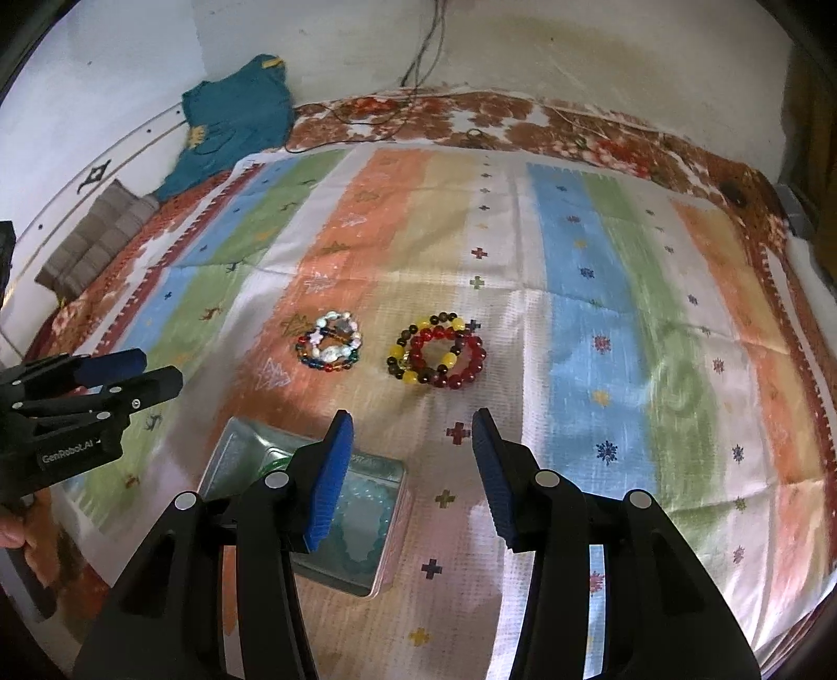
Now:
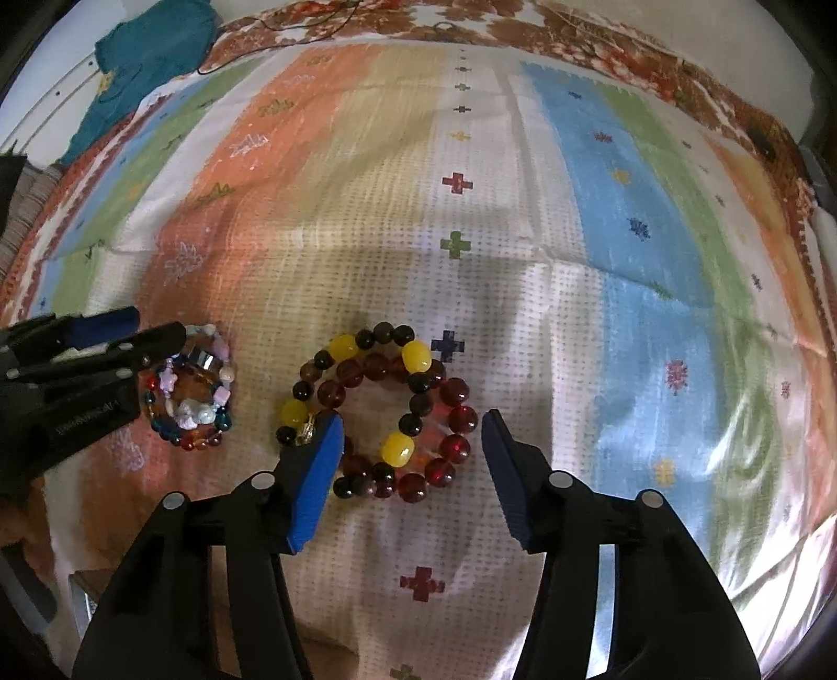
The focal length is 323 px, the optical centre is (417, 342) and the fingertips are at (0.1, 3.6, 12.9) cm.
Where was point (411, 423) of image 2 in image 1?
[455, 349]
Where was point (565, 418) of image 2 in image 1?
[531, 359]
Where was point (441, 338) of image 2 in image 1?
[469, 322]
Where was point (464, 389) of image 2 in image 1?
[480, 341]
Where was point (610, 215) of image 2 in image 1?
[566, 266]
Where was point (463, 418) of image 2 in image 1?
[479, 352]
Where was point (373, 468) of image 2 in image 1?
[437, 371]
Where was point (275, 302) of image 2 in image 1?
[385, 305]
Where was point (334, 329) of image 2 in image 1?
[417, 317]
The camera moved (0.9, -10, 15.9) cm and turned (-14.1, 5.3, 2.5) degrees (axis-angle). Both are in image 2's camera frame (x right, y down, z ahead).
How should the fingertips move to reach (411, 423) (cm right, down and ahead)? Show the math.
Same point in image 1: (455, 349)
Lens distortion: small
With the camera's turn undone = (455, 349) rotated by (14.1, -5.3, -2.5) degrees = (424, 267)
Shift in y = 267 − 423 = -156 px
Pixels from centre = 267 − 342 = -75 px
Depth = (focal length × move down − pixels from centre × move ahead) ÷ shift = (323 × (-10) − (-75) × 15.9) ÷ (-156) = (-3230 − (-1192.5)) ÷ (-156) = -2037.5 ÷ (-156) = 13.1 cm
Right of the camera = (x − centre x) × depth ÷ focal length = (411 − 417) × 13.1 ÷ 323 = -0.2 cm
Down from the camera = (y − centre y) × depth ÷ focal length = (423 − 342) × 13.1 ÷ 323 = 3.3 cm
From the fingertips = (right, down, depth) − fingertips = (-0.2, 3.3, 13.1) − (0.1, 3.6, 12.9) = (-0.3, -0.3, 0.2) cm
Is that point where the fingertips would close? yes
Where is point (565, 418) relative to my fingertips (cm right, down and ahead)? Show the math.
Same point in image 1: (531, 359)
Lens distortion: small
With the camera's turn undone = (531, 359) rotated by (14.1, -5.3, -2.5) degrees = (499, 275)
Shift in y = 275 − 418 = -143 px
Pixels from centre = 275 − 342 = -67 px
Depth = (focal length × move down − pixels from centre × move ahead) ÷ shift = (323 × (-10) − (-67) × 15.9) ÷ (-143) = (-3230 − (-1065.3)) ÷ (-143) = -2164.7 ÷ (-143) = 15.1 cm
Right of the camera ≈ 7.7 cm
Down from the camera ≈ 3.9 cm
From the fingertips = (right, down, depth) − fingertips = (7.7, 3.9, 15.1) − (0.1, 3.6, 12.9) = (7.6, 0.3, 2.2) cm
Is that point where the fingertips would close? no
